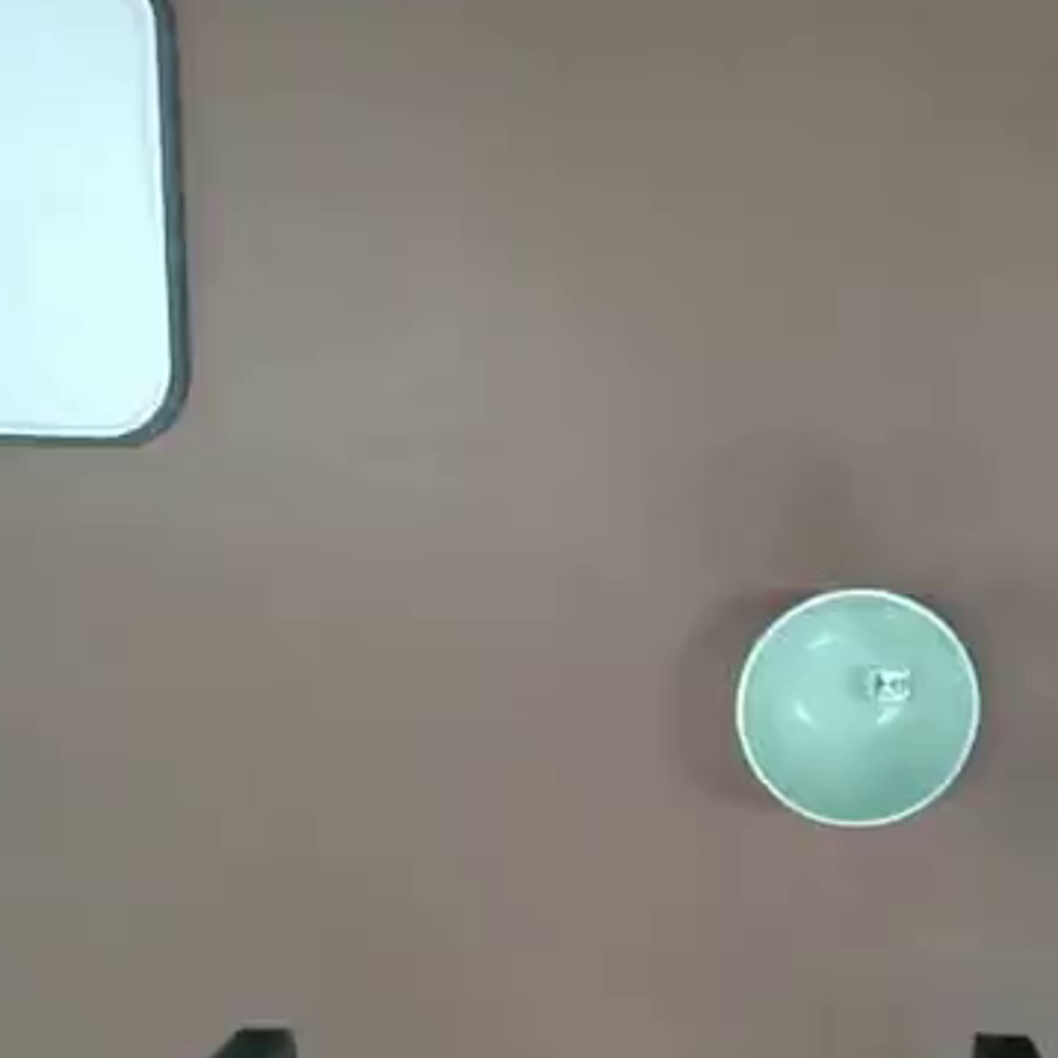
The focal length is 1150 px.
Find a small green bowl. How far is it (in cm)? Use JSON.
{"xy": [861, 707], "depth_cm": 61.4}
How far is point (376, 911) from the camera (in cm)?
65.0
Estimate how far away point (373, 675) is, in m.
0.628
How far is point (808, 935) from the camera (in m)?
0.648
